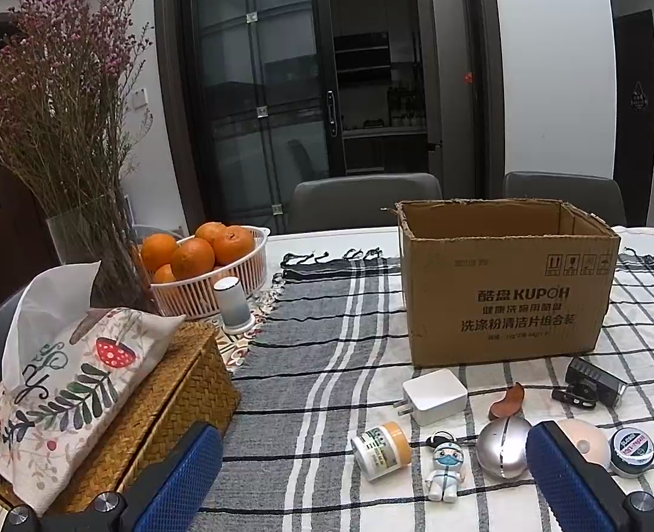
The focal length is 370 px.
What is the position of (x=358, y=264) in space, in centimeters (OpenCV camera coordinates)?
(5.7, -0.3, 67.0)

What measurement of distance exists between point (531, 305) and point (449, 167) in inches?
62.06

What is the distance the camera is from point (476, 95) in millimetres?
1529

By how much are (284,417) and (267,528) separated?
5.05 inches

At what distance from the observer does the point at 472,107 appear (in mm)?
1604

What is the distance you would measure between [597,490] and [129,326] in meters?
0.329

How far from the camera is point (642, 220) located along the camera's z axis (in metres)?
2.340

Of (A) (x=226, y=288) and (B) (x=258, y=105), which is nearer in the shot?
(A) (x=226, y=288)

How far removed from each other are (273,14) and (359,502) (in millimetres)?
1870

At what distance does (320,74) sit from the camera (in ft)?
5.058

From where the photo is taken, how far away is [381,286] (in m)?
0.576

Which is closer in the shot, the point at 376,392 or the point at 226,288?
the point at 376,392

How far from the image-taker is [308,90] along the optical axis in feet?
5.231

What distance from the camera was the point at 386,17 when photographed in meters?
3.006

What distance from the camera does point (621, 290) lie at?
0.463 metres

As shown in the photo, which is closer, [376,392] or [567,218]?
[376,392]

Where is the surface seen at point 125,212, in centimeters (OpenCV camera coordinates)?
(-27.3, -8.0, 44.5)
